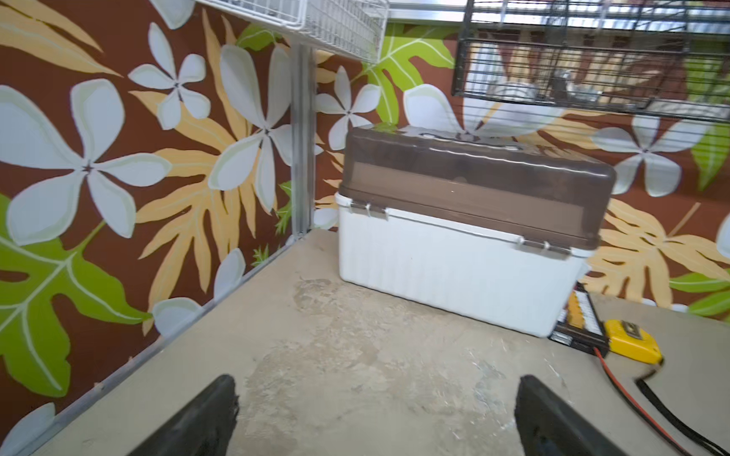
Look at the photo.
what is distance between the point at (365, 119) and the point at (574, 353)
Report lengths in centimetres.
About 49.0 centimetres apart.
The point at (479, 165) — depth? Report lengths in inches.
12.9 inches from the camera.
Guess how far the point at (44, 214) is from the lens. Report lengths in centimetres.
I'd say 25.4 centimetres.
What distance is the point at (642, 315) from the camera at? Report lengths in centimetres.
The point at (642, 315) sits about 43.9 centimetres away.
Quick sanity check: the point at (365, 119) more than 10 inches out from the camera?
Yep
